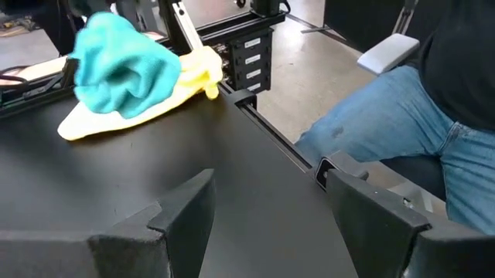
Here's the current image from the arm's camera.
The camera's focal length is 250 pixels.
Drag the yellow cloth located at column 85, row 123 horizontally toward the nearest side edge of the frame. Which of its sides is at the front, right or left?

Left

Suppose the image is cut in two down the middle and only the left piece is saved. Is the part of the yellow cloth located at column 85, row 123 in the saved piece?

Yes

